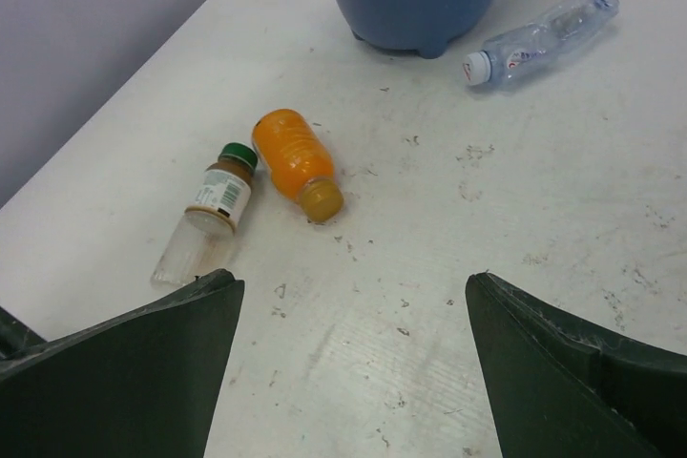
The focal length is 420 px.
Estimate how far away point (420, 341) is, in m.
0.33
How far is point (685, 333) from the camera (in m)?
0.28
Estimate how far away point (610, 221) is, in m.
0.34
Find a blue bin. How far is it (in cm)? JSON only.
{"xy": [398, 24], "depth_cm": 47.7}
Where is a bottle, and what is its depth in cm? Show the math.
Location: (198, 247)
Endpoints: (186, 209), (234, 233)
Span in pixels = sqrt((234 - 186)^2 + (233 - 209)^2) = 54 px
Actual span ≈ 5.0 cm
Distance = focal length * actual span / span in pixels = 420 * 5.0 / 54 = 38.9 cm
